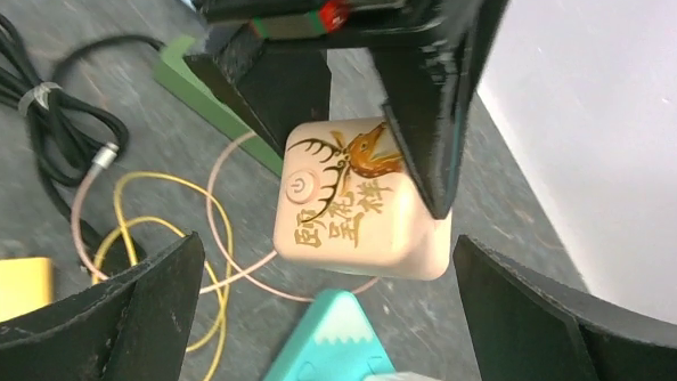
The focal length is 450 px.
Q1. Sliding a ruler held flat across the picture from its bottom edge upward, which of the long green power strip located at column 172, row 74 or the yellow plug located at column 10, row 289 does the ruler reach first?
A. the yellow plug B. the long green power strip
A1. A

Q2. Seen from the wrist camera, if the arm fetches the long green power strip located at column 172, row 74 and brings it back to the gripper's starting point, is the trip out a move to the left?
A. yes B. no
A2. A

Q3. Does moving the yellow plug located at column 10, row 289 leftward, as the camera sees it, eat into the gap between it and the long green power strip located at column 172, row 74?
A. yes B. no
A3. B

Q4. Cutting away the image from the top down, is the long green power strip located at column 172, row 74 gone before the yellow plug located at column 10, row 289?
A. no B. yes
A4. B

